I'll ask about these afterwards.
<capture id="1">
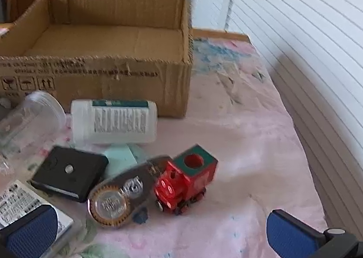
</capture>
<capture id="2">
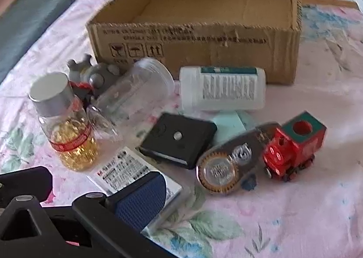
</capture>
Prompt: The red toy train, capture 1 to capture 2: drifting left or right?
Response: right

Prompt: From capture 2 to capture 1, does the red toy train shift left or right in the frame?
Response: left

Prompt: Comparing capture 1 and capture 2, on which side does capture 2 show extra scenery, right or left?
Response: left

